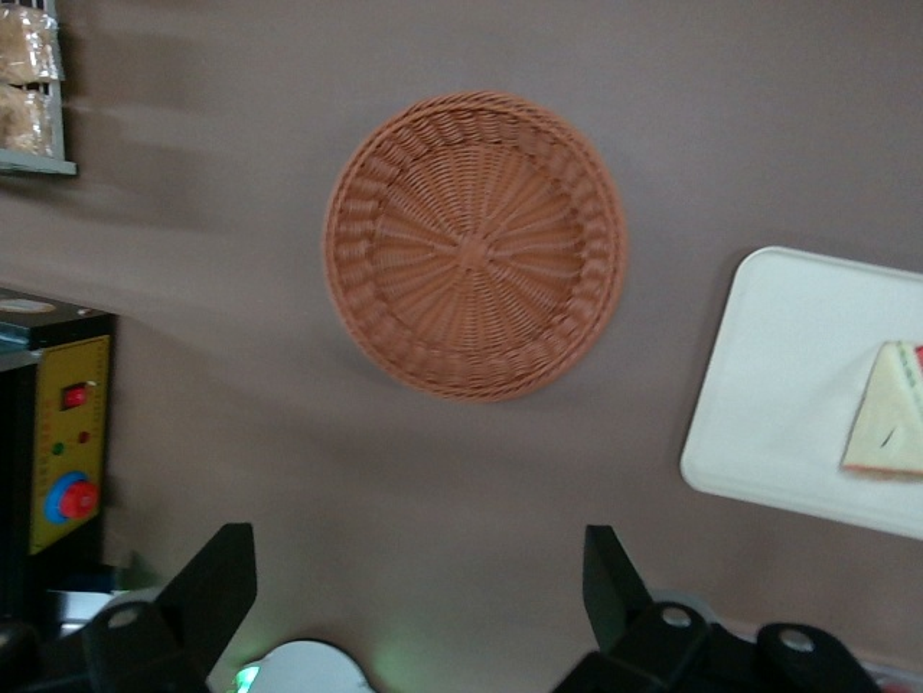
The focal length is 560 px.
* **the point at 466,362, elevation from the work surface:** 2.0 centimetres
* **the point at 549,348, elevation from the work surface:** 2.9 centimetres
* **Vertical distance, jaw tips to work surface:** 44.7 centimetres
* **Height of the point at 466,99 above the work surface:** 5.2 centimetres
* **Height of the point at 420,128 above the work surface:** 3.7 centimetres
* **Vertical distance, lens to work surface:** 59.5 centimetres
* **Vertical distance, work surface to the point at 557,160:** 2.8 centimetres
